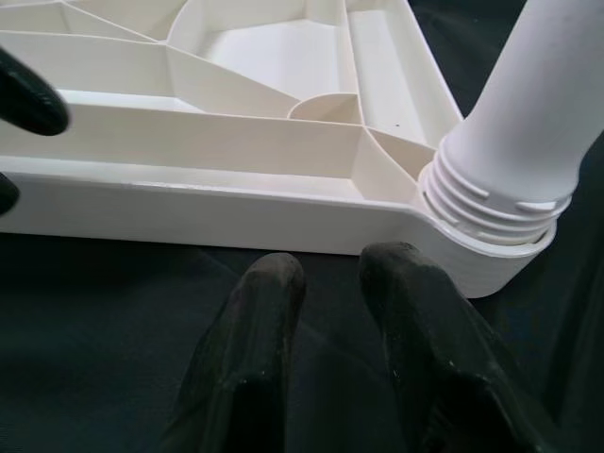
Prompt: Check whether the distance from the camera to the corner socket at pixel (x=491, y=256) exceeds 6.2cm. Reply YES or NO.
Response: YES

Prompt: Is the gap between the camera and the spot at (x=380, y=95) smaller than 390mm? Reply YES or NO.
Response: YES

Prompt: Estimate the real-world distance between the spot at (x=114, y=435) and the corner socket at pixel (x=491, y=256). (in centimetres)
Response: Straight line: 13.2cm.

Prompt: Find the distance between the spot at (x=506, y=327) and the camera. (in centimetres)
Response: Its depth is about 15.0cm.

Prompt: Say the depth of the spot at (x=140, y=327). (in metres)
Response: Approximately 0.137m.

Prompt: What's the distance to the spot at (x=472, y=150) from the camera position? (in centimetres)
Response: 12.1cm.

